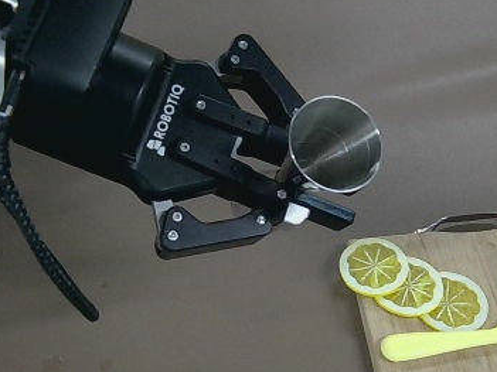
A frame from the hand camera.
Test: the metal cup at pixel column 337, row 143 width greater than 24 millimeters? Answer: yep
